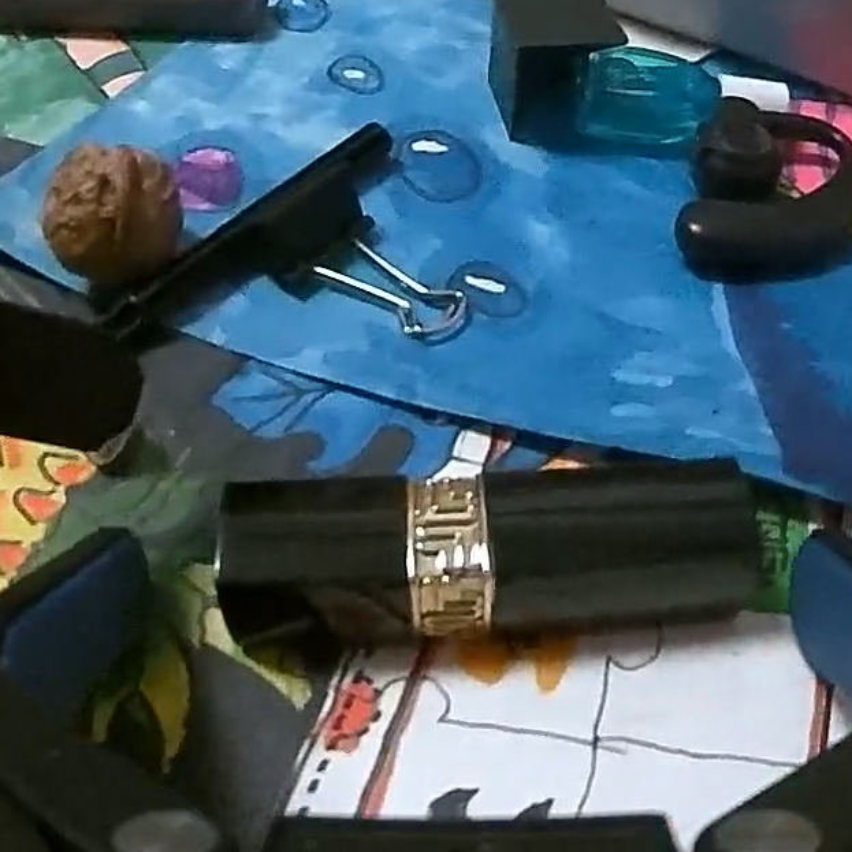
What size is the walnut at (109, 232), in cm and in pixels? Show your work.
Actual span: about 2.9 cm
Edge pixels: (105, 284), (118, 147)
Span in the image = sqrt((118 - 105)^2 + (284 - 147)^2) = 138 px
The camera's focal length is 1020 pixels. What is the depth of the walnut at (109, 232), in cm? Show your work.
Depth = focal length * actual span / span in the image = 1020 * 2.9 / 138 = 21.4 cm
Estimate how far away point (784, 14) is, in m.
0.264
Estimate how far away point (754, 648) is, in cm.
15.8
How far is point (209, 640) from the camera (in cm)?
15.5
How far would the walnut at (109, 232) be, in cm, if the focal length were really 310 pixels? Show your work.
Depth = focal length * actual span / span in the image = 310 * 2.9 / 138 = 6.5 cm
